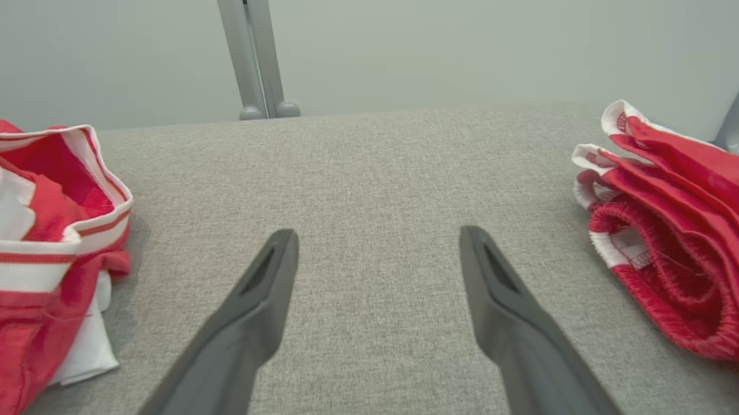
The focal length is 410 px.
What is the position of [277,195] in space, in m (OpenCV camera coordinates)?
(-0.059, -0.008, 0.261)

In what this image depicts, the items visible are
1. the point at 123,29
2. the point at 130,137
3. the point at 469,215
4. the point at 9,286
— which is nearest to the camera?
the point at 9,286

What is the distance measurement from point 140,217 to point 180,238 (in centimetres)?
3.9

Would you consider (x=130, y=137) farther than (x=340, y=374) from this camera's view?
Yes

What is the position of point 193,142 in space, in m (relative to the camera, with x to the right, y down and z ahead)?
(-0.144, -0.053, 0.332)

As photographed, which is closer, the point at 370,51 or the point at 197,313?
the point at 197,313

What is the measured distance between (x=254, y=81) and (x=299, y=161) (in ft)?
1.38

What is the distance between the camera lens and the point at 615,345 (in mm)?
177

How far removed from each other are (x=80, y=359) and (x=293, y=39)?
56.2 cm

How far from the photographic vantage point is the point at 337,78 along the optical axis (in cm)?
66.8

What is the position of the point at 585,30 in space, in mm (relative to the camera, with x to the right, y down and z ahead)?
(356, -292, 671)

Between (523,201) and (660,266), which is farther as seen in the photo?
(523,201)

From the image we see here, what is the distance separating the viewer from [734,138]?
887 millimetres

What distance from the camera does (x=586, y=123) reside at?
34.4 centimetres

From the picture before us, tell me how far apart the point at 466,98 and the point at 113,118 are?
1.937 feet

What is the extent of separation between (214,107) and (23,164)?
51.0 cm

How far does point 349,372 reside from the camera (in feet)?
0.55

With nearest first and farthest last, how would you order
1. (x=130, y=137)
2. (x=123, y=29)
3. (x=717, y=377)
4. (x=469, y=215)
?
1. (x=717, y=377)
2. (x=469, y=215)
3. (x=130, y=137)
4. (x=123, y=29)

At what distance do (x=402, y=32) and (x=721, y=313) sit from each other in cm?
57.1

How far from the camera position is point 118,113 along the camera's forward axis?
2.131ft

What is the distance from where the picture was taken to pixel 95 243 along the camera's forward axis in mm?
170

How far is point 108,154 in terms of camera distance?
12.32 inches

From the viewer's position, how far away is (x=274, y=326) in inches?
3.44
